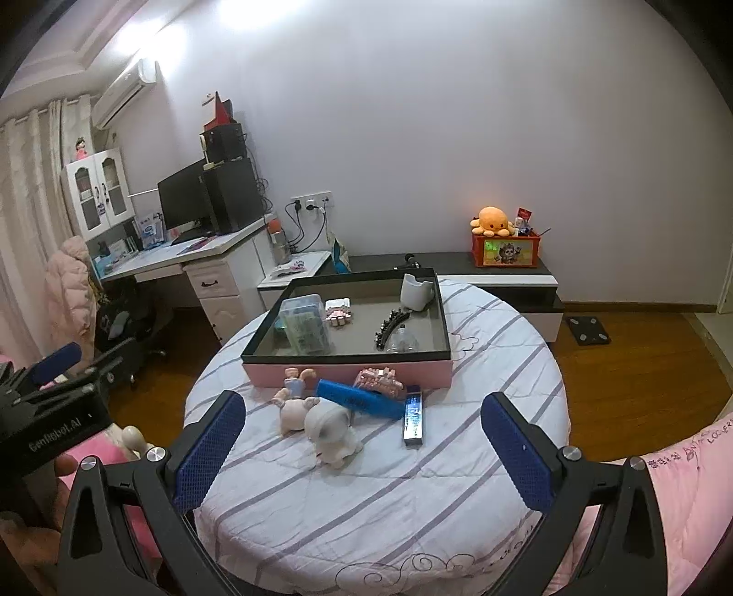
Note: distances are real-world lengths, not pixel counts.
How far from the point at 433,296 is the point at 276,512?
0.406m

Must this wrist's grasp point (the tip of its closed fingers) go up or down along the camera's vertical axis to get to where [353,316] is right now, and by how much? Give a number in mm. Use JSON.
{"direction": "up", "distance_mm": 33}

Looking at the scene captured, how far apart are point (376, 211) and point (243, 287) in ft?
2.604

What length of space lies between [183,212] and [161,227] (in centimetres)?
50.2

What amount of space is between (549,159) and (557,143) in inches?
4.31

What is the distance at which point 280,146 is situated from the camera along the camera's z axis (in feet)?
4.356

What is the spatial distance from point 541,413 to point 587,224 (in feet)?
5.024

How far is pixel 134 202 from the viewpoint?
1719 millimetres

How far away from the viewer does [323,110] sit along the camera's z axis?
118.2 cm

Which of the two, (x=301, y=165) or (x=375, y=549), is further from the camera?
(x=301, y=165)

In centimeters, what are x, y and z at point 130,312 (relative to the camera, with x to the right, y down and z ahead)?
(-161.3, -1.4, 148.9)

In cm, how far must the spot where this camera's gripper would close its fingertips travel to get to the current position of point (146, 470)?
9.8

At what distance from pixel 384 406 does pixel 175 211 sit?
6.196 feet

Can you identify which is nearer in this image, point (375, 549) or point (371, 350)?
point (375, 549)

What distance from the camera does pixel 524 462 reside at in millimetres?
69

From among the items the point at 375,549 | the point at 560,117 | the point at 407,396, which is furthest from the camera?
the point at 560,117

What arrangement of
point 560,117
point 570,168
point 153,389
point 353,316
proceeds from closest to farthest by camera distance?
1. point 353,316
2. point 560,117
3. point 570,168
4. point 153,389

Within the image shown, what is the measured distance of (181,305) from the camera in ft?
7.395

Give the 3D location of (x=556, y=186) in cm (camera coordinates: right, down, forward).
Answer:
(103.3, -67.8, 112.4)

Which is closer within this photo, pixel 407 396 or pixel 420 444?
pixel 420 444

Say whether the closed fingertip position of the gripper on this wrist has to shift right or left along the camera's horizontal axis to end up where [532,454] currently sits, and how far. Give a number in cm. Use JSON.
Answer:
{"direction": "right", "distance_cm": 5.0}

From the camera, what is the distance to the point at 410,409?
309mm

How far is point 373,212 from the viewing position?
1.452 m

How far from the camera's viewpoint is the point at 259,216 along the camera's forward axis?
1466mm

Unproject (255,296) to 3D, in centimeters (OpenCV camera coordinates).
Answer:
(-55.2, -9.1, 140.1)

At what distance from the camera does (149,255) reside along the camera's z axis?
1569mm

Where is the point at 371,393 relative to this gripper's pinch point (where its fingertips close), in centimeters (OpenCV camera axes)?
(1.1, 5.4, 18.9)
